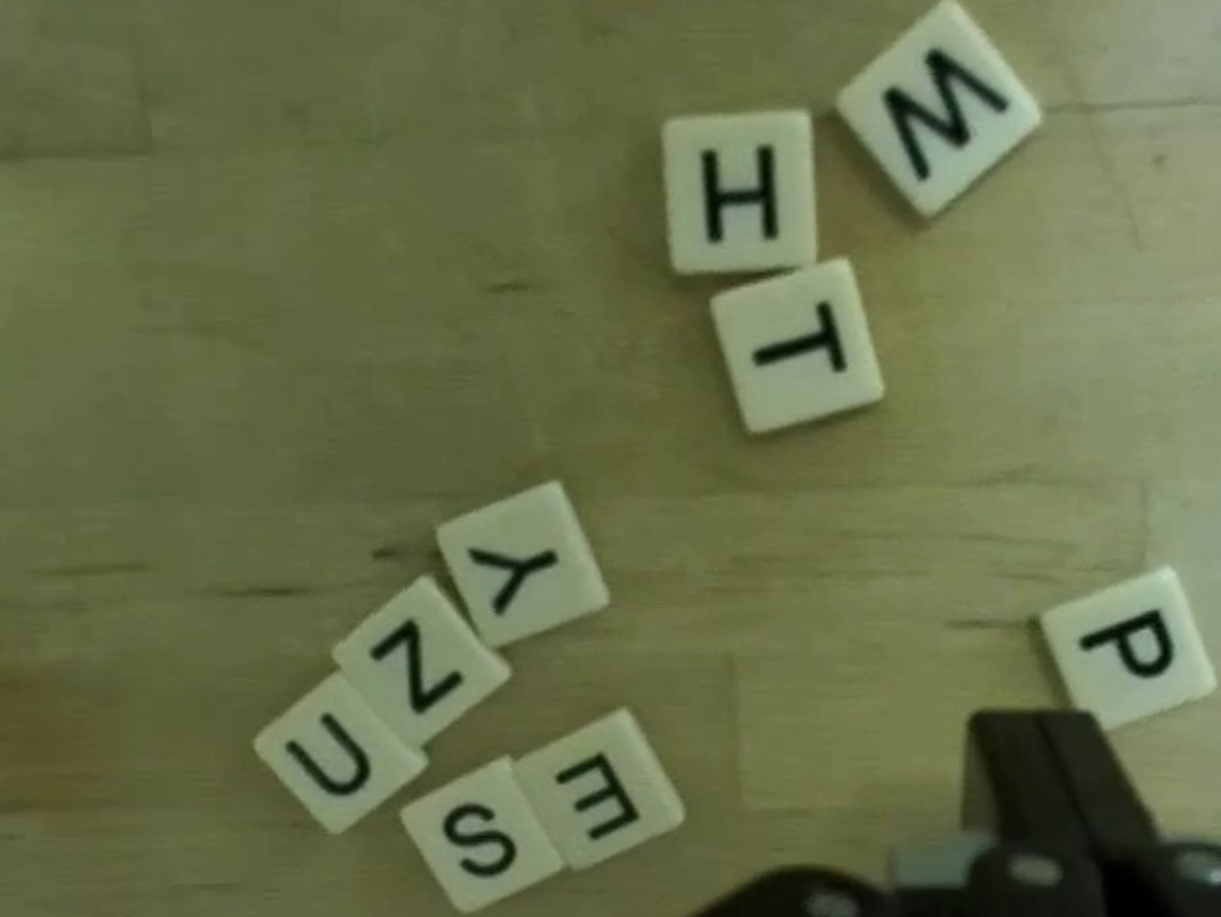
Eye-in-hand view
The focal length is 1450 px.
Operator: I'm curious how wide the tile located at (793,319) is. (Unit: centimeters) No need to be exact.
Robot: Roughly 2 cm.
